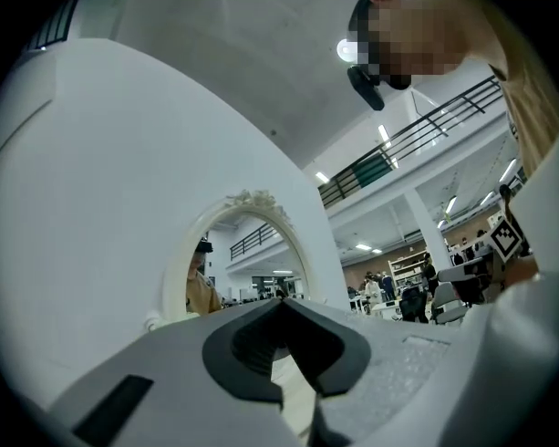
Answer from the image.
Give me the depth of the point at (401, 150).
238.4 cm
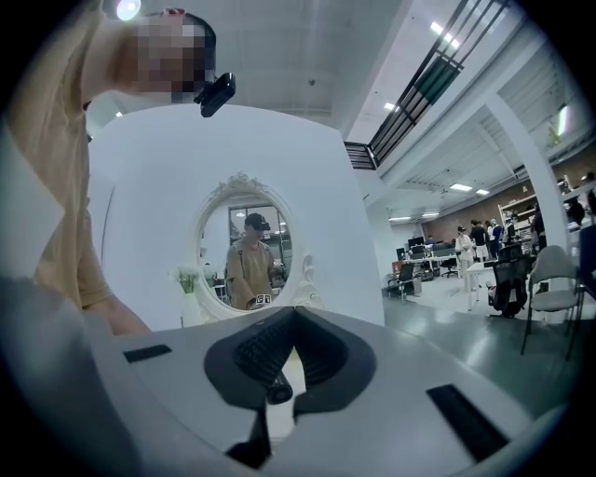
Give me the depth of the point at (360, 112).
302.8 cm
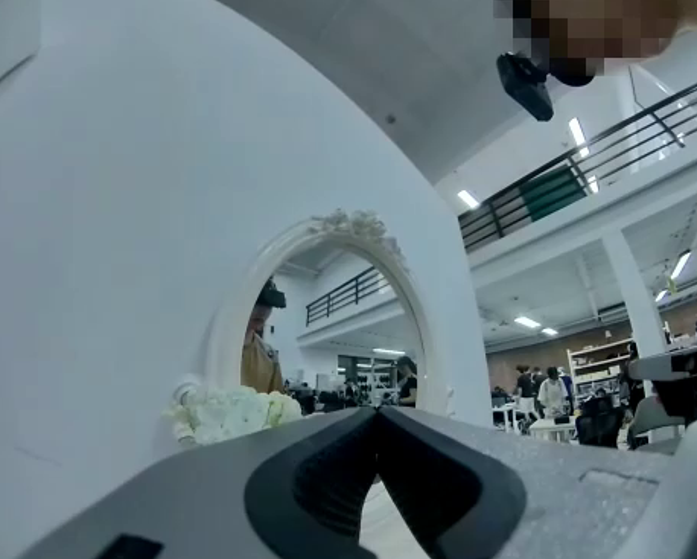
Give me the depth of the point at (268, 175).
47.1 cm
